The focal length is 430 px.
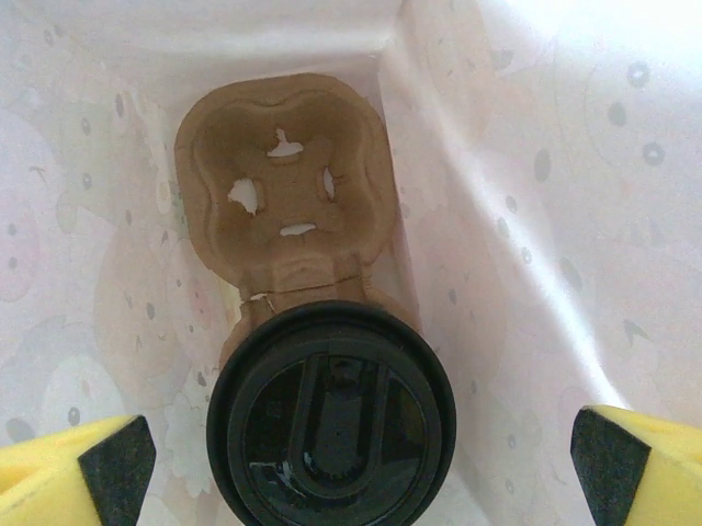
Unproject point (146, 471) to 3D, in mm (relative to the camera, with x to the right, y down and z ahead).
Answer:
(-46, 46, 93)

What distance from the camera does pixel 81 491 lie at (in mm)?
72

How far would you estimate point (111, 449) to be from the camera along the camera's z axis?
3.14 inches

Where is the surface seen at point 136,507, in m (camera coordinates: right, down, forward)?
(-0.046, 0.051, 0.088)

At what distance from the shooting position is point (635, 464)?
0.073 metres

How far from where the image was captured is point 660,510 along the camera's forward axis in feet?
0.223

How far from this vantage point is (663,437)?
73mm

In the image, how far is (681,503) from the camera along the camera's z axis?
6.4 centimetres

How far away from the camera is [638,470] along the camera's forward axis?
7.3cm

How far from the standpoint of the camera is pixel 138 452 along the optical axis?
8.9 cm

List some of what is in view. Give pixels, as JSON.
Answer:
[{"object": "takeout coffee", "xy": [330, 421]}, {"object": "brown cardboard carrier", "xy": [287, 192]}]
